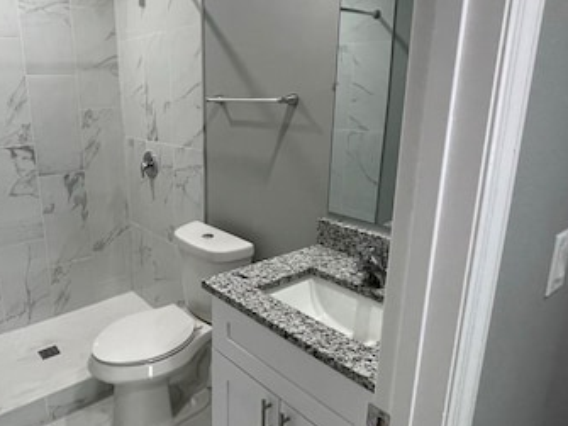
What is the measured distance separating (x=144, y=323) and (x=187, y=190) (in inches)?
27.0

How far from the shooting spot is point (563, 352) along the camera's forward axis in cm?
116

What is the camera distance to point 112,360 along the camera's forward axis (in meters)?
1.65

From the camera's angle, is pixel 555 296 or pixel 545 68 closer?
pixel 545 68

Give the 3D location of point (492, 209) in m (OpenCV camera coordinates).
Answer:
(0.26, -0.01, 0.66)

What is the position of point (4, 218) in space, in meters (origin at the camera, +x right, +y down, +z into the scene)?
(-1.57, 0.03, 2.22)

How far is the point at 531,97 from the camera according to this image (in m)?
0.68

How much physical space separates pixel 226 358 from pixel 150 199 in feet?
4.64

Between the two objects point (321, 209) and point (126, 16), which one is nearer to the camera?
point (321, 209)

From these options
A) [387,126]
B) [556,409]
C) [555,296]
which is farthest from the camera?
[387,126]

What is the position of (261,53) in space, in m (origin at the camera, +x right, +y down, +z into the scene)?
(-0.10, -0.60, 1.68)

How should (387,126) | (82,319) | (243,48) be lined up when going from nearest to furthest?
(387,126) → (243,48) → (82,319)

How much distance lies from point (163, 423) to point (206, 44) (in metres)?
1.67

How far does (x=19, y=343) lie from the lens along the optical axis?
228cm

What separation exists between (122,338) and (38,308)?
1.07 m

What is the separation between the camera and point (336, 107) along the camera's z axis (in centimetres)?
152

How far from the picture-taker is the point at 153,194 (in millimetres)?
2440

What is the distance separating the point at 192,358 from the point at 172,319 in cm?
19

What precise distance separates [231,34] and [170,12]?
473 millimetres

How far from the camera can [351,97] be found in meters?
1.50

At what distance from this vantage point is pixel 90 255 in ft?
8.65

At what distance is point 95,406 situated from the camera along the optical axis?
2042mm

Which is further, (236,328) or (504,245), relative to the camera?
(236,328)
